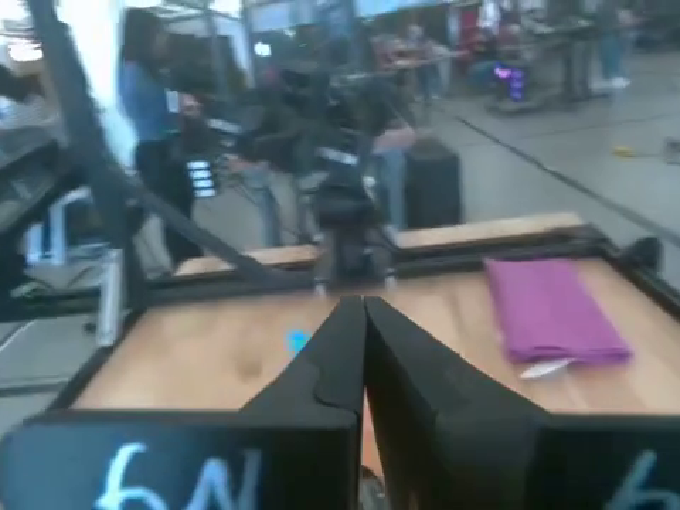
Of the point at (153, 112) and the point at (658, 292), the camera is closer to the point at (658, 292).
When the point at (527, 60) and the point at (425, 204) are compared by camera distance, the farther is the point at (527, 60).
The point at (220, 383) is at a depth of 0.55 metres.
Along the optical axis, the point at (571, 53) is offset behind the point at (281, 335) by 3.69 metres.
